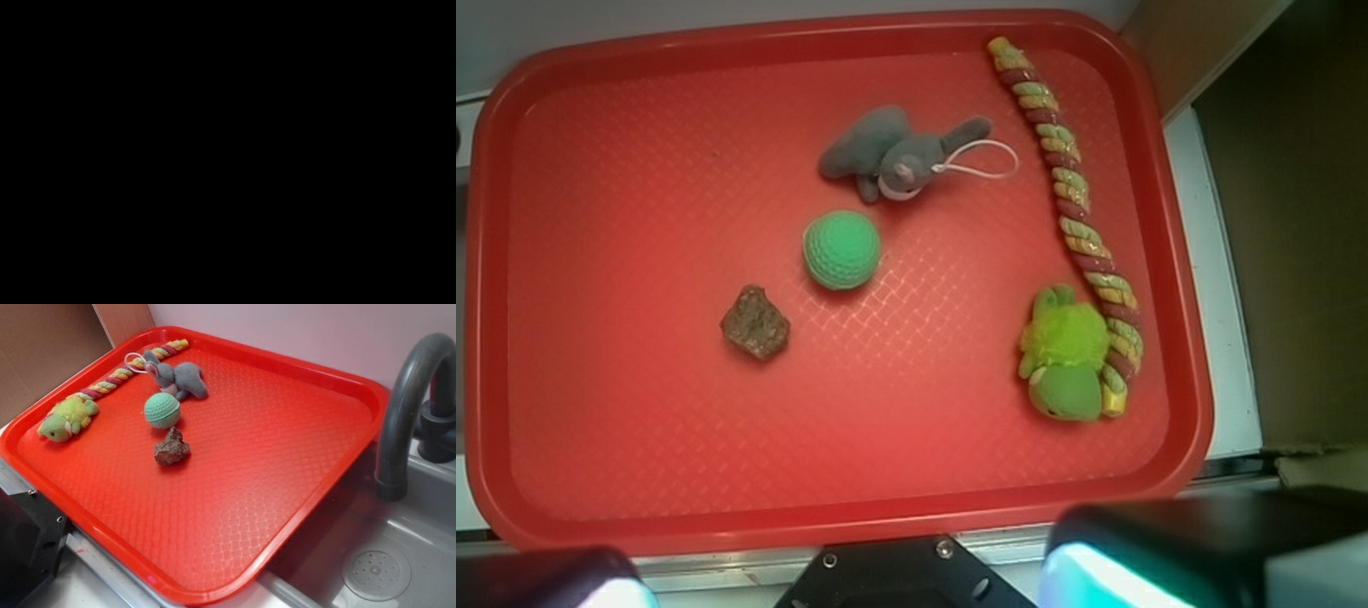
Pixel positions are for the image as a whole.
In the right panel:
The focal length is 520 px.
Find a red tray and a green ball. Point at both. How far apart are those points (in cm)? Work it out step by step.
Red tray: pixel (646, 461), depth ≈ 28.8 cm
Green ball: pixel (843, 248), depth ≈ 26.3 cm
Offset across the image ≈ 15.8 cm
Depth offset = 28.8 − 26.3 = 2.5 cm
Straight-line distance = √(offset across the image² + depth offset²) = √(15.8² + 2.5²) = 16.0 cm
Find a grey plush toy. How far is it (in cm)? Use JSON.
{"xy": [891, 154], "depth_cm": 26.8}
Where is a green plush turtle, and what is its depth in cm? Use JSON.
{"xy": [1064, 351], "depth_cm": 26.5}
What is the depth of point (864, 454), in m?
0.291
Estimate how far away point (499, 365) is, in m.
0.288
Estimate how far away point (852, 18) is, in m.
0.304
